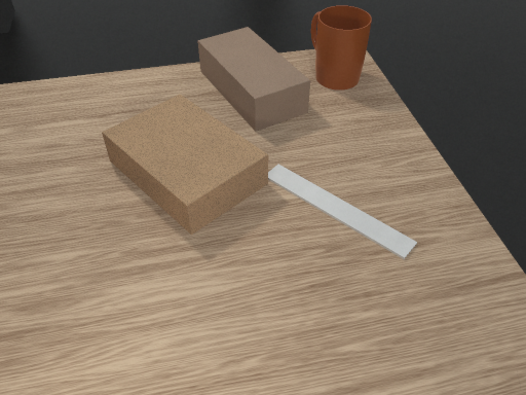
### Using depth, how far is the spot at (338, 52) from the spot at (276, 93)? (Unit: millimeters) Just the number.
136

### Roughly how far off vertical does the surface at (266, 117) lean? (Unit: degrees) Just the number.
0

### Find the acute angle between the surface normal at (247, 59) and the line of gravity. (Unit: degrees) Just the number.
0

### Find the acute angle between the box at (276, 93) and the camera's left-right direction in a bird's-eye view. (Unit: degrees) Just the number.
60

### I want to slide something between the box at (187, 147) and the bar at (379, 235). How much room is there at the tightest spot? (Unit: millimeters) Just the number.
6

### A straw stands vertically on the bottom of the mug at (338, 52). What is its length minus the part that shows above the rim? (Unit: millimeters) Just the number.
108

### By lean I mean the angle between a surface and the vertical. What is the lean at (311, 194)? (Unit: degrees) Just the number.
89

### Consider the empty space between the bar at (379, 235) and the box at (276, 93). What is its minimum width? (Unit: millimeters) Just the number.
84

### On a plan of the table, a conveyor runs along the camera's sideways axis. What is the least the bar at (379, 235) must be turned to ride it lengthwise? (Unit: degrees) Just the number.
41

